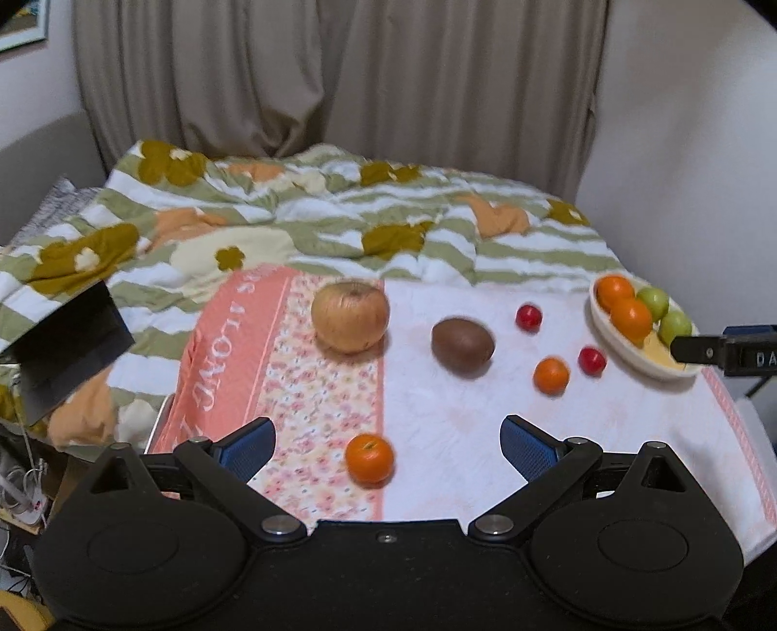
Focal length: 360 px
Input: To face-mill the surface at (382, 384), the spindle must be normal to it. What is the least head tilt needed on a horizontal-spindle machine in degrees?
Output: Roughly 90°
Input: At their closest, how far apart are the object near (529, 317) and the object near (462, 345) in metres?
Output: Roughly 0.07 m
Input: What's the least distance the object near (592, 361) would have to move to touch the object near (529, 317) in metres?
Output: Roughly 0.06 m
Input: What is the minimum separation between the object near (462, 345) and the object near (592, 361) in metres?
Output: Roughly 0.11 m
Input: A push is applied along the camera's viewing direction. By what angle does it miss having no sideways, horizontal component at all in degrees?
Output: Roughly 48°
